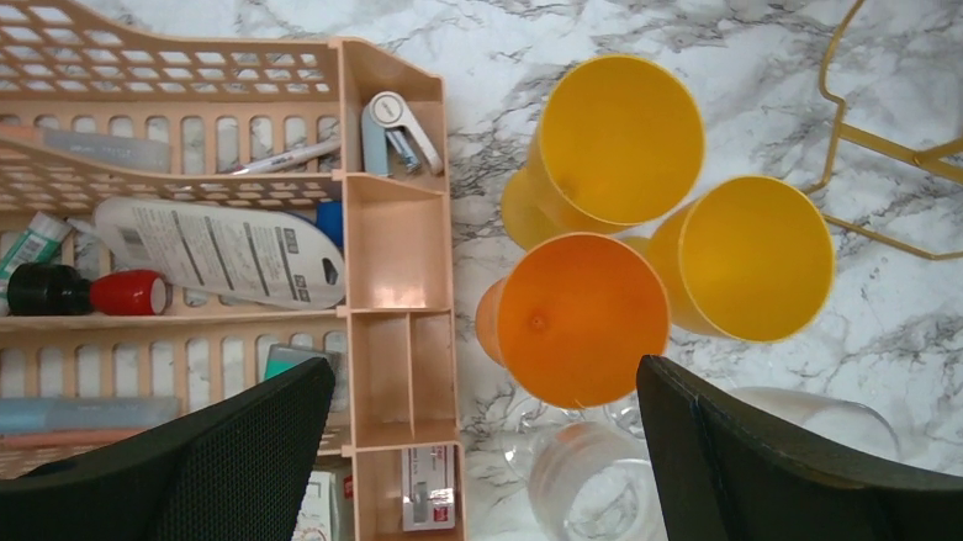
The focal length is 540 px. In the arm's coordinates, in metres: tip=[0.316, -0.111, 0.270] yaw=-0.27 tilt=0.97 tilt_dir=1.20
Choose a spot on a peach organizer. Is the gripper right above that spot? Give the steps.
Peach organizer: at (80, 73)
Spot straight below the gripper: (450, 358)
Offset right in the image ≈ -0.241 m
Offset up in the image ≈ 0.184 m
Image right, in the arm's axes = (cos(yaw), sin(yaw)) = (cos(-0.27), sin(-0.27)) = (0.964, -0.267)
Image up, in the arm's axes = (-sin(yaw), cos(yaw)) = (0.267, 0.964)
Move = offset right * image right + offset up * image up = -0.241 * (0.964, -0.267) + 0.184 * (0.267, 0.964) = (-0.183, 0.242) m
New position = tip + move = (0.316, -0.111) + (-0.183, 0.242) = (0.133, 0.131) m
Distance to move = sqrt((-0.183)^2 + 0.242^2) = 0.303 m
Lined up (within 0.02 m)? 0.303 >= 0.02, so no
